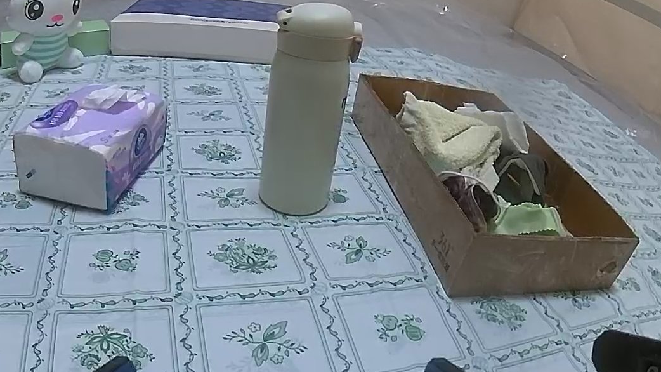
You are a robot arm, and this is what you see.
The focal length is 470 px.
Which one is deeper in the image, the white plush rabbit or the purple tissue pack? the white plush rabbit
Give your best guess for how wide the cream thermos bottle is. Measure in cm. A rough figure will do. 7 cm
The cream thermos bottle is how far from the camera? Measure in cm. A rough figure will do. 37 cm
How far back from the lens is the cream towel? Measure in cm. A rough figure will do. 50 cm
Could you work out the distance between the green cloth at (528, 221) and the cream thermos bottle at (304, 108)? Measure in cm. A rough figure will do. 22 cm
